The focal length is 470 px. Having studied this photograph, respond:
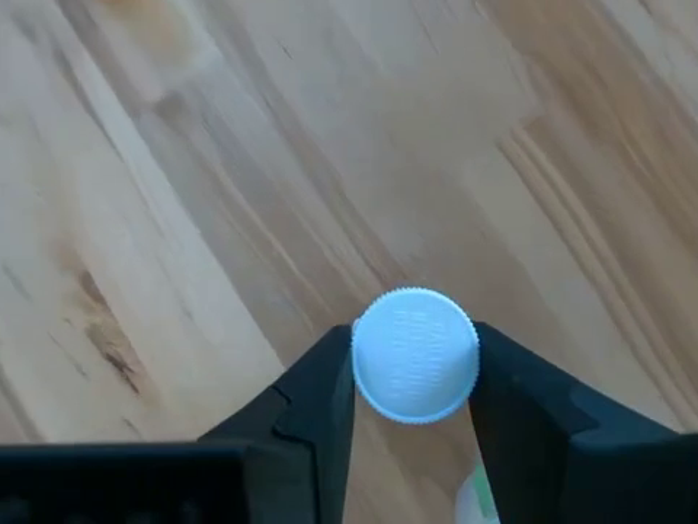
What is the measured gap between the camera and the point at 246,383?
170mm

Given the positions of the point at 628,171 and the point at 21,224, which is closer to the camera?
the point at 628,171

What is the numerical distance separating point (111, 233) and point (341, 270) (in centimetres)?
9.0

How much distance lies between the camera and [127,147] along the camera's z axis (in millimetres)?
184

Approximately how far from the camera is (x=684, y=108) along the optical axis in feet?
0.519

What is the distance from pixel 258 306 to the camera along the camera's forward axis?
0.564 feet

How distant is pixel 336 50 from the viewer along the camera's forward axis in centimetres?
17.7

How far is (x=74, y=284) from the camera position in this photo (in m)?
0.182

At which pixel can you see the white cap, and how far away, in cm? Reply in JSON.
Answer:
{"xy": [413, 355], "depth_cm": 9.2}

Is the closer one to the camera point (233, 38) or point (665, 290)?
point (665, 290)

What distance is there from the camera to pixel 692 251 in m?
0.154

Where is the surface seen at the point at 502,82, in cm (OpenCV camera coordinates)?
(5.6, -6.5, 16.7)

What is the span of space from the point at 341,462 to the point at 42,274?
0.158 meters

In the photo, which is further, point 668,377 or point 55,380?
point 55,380

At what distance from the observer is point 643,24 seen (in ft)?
0.533

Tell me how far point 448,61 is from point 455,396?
0.422 ft

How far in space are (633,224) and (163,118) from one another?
0.176 m

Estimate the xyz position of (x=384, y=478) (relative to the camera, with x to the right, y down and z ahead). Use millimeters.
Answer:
(12, 74, 161)
